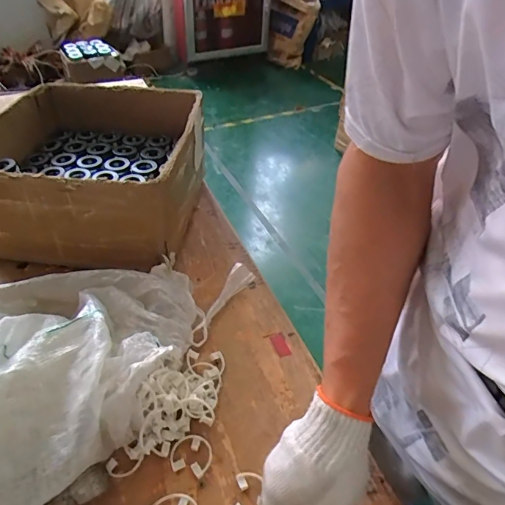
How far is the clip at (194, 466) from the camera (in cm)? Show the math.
Edge pixels: (197, 434), (197, 479)
Physical size ≈ 4.7 cm
Size in the image = 479 - 434 = 45 px
Focal length ≈ 420 px
Distance from the camera = focal length · physical size / size in the image = 420 · 4.7 / 45 = 43.9 cm
